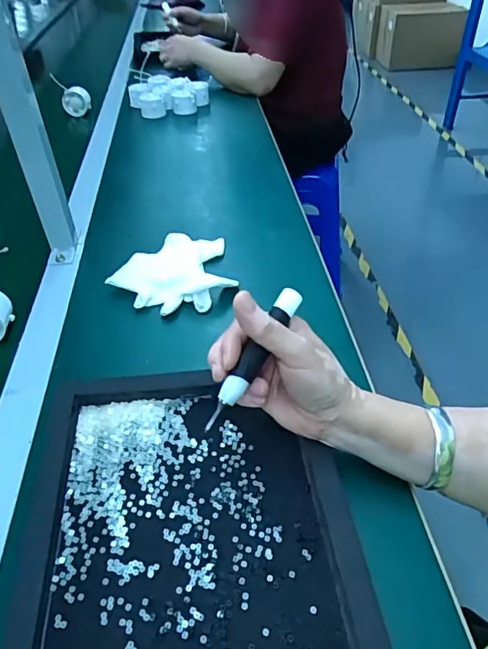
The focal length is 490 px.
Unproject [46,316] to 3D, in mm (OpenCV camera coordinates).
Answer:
(-218, -8, 537)

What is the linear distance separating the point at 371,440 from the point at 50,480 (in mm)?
242

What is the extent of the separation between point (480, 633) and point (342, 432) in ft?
0.90

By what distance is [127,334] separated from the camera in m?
0.52

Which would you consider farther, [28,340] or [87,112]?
[87,112]

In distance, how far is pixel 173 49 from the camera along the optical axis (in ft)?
4.09

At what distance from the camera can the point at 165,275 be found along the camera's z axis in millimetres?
553

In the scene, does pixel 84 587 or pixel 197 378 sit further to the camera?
pixel 197 378

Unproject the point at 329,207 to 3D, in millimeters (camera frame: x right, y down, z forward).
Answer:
(273, -371, 1546)

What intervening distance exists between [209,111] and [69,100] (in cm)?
31.2

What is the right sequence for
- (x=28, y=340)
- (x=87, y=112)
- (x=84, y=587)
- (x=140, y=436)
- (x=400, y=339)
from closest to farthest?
1. (x=84, y=587)
2. (x=140, y=436)
3. (x=28, y=340)
4. (x=87, y=112)
5. (x=400, y=339)

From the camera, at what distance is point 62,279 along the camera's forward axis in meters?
0.58

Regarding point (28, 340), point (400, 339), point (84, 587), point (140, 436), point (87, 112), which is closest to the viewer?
point (84, 587)

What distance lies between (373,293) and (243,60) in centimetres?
91.4

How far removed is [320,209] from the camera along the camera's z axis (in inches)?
60.12

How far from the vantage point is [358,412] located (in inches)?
13.39

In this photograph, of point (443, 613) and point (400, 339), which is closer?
point (443, 613)

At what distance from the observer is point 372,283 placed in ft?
5.87

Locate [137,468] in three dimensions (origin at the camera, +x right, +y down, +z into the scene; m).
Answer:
(-0.082, 0.112, 0.376)

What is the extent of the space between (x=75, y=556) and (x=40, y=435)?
118 millimetres

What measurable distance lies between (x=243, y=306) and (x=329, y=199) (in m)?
1.29

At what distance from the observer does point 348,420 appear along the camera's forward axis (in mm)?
341

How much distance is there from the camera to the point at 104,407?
0.42 meters
